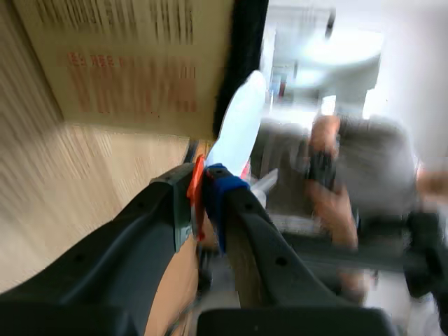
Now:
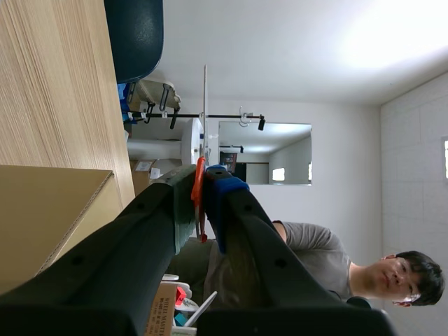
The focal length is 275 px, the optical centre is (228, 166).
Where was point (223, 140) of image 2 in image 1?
[278, 56]
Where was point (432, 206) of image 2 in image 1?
out of view
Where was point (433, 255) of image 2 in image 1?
out of view
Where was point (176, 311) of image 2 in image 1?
hidden
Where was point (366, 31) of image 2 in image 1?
out of view
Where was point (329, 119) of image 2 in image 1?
[407, 34]
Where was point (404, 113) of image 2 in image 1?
out of view
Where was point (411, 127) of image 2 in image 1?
out of view
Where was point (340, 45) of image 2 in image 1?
out of view
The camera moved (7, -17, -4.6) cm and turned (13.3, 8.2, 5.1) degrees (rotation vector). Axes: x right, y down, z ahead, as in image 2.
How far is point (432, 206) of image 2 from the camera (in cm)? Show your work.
Match in image 1: out of view, so can't triangulate
Depth ≈ 192.4 cm
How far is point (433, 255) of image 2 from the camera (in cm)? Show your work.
Match in image 1: out of view, so can't triangulate
Depth ≈ 190.3 cm
